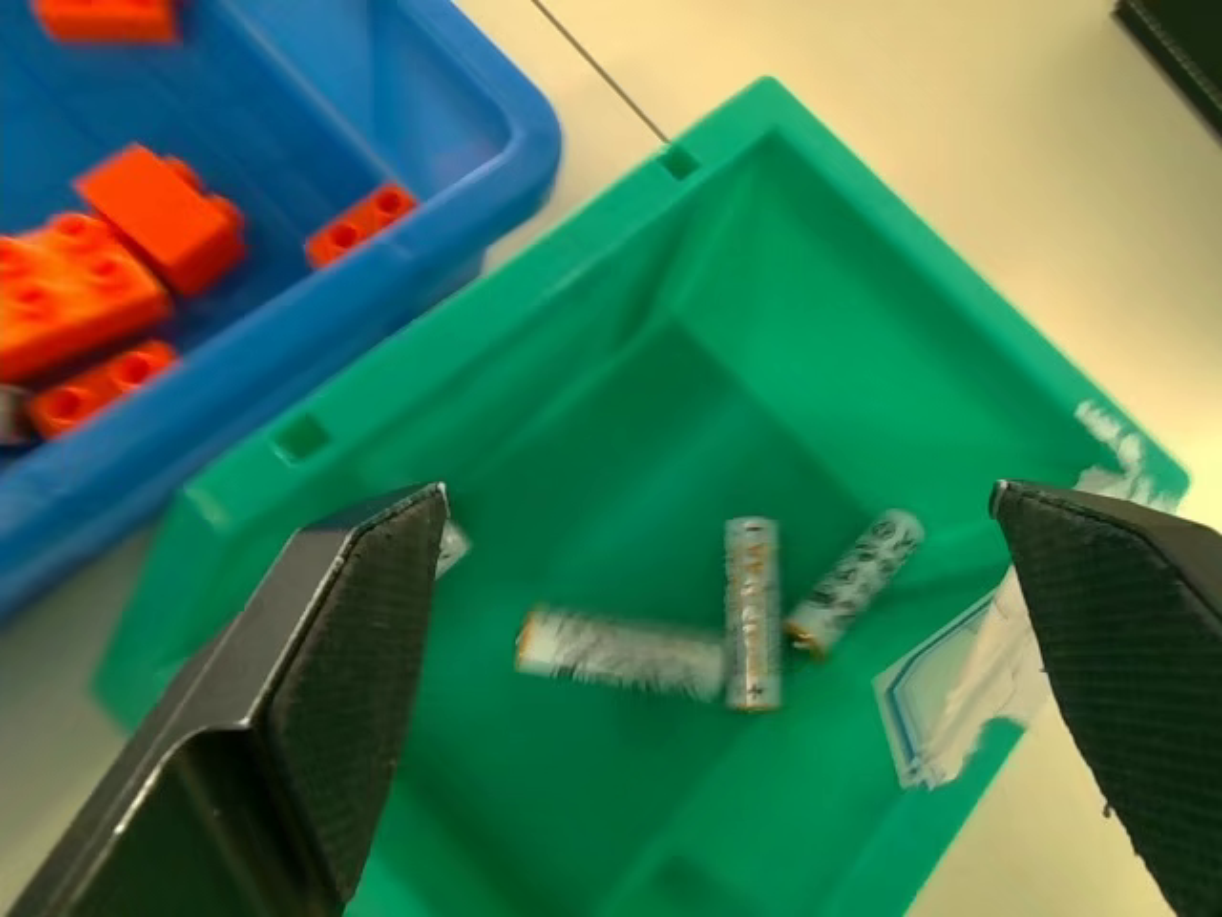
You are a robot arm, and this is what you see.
A box must be placed so both the long studded orange brick near 184,230 and the grey-silver battery near 562,644 are to its left in the image. Which one should it sit just beside, the long studded orange brick near 184,230 or the grey-silver battery near 562,644?
the grey-silver battery
To give the grey-silver battery near 562,644 more sideways clearance from the long studded orange brick near 184,230, which way should the grey-silver battery near 562,644 be slid in the image, right or left?
right
